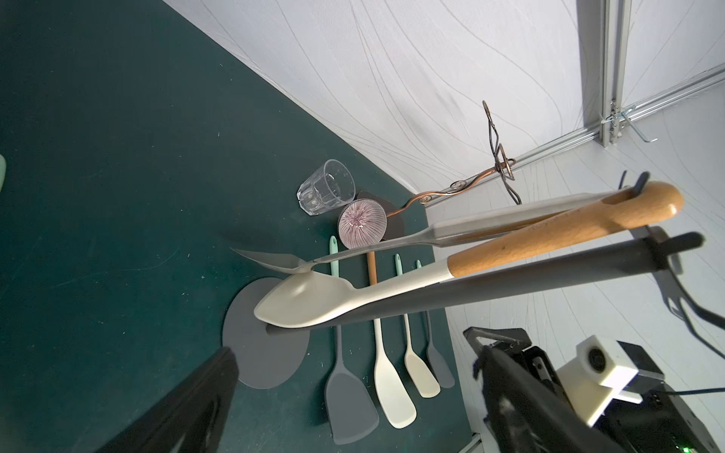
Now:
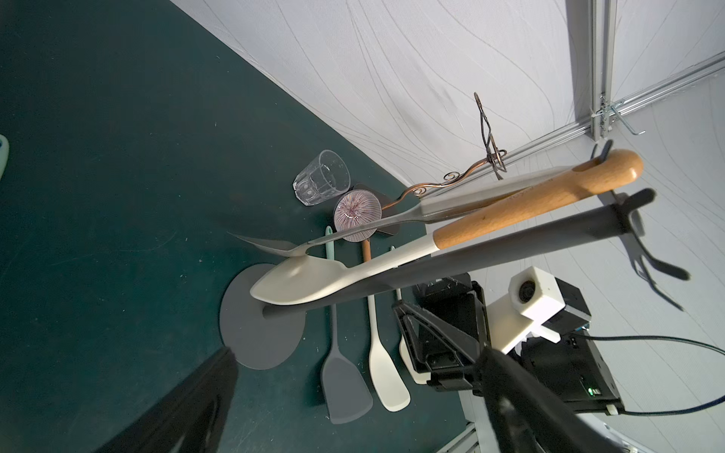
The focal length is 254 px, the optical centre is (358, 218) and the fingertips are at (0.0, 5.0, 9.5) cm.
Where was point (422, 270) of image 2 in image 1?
[435, 295]
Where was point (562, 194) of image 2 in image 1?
[591, 227]
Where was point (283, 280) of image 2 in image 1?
[288, 298]
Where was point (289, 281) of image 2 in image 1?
[293, 300]
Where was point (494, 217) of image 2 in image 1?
[514, 248]
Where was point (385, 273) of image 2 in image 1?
[395, 297]
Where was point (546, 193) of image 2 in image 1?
[573, 225]
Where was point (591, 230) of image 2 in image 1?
[623, 265]
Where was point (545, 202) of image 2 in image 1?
[572, 235]
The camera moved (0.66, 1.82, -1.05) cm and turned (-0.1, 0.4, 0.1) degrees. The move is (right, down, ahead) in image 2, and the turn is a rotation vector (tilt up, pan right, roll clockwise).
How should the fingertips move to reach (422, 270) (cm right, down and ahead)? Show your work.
Same point in image 1: (435, 295)
Lens distortion: small
Corrected for the turn = (435, 295) rotated by (0.1, -0.4, -0.1) degrees = (433, 294)
Disparity in y = 294 - 270 = 24 px
Pixels from centre = 294 - 218 = 76 px
Depth = (focal length · move down - pixels from centre · move ahead) / disparity = (254 · 1.82 - 76 · (-1.05)) / 24 = (462.28 - (-79.8)) / 24 = 542.08 / 24 = 22.6 cm
Right of the camera ≈ 5.7 cm
Down from the camera ≈ 4.3 cm
Offset = (right, down, depth) - fingertips = (5.7, 4.3, 22.6) - (0.0, 5.0, 9.5) = (5.7, -0.7, 13.1) cm
Between the fingers? no
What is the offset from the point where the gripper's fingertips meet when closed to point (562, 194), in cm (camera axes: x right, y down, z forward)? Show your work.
Same point in image 1: (591, 227)
Lens distortion: small
Corrected for the turn = (591, 227) rotated by (0.1, -0.4, -0.1) degrees = (588, 226)
Disparity in y = 226 - 194 = 32 px
Pixels from centre = 226 - 218 = 8 px
Depth = (focal length · move down - pixels from centre · move ahead) / disparity = (254 · 1.82 - 8 · (-1.05)) / 32 = (462.28 - (-8.4)) / 32 = 470.68 / 32 = 14.7 cm
Right of the camera = (x - centre x) · depth / focal length = (562 - 358) · 14.7 / 254 = 11.8 cm
Down from the camera = (y - centre y) · depth / focal length = (194 - 218) · 14.7 / 254 = -1.4 cm
Offset = (right, down, depth) - fingertips = (11.8, -1.4, 14.7) - (0.0, 5.0, 9.5) = (11.8, -6.4, 5.2) cm
Between the fingers? no
